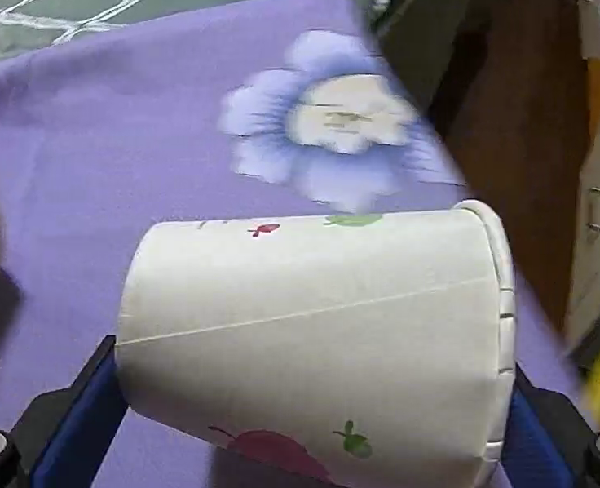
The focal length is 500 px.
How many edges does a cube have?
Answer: A cube has 12 edges.
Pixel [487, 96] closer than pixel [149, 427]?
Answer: No.
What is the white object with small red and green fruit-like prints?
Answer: It is a paper cup.
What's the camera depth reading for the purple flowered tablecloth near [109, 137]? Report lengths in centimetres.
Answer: 27.6 cm from the camera.
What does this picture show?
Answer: A gripper is holding a paper cup on its side above a purple cloth with a flower design.
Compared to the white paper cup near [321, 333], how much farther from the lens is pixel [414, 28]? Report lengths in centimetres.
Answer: Something like 82.1 cm.
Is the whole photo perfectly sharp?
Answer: No, parts of it look blurry, such as the background.
